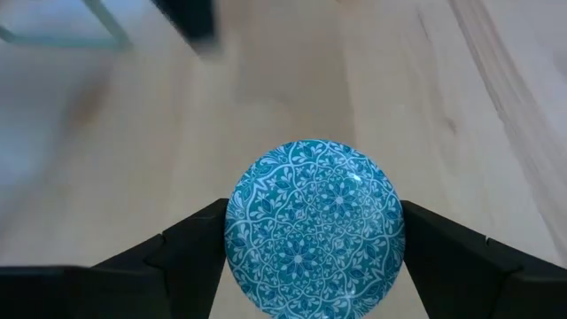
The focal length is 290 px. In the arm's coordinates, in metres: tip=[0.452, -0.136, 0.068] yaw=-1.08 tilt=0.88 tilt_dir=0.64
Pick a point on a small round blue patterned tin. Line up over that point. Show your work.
Small round blue patterned tin: at (315, 236)
Spot straight below the gripper: (312, 212)
Gap right in the image ≈ 0.002 m
Gap up in the image ≈ -0.011 m
Image right, in the arm's axes = (cos(yaw), sin(yaw)) = (cos(-1.08), sin(-1.08)) = (0.471, -0.882)
Image up, in the arm's axes = (-sin(yaw), cos(yaw)) = (0.882, 0.471)
Move = gap right × image right + gap up × image up = 0.002 × (0.471, -0.882) + (-0.011) × (0.882, 0.471) = (-0.009, -0.007) m
Target = tip + move = (0.452, -0.136) + (-0.009, -0.007) = (0.443, -0.143) m
Distance to move = √((-0.009)² + (-0.007)²) = 0.011 m
Already lined up (within 0.02 m)? 0.011 < 0.02, so yes
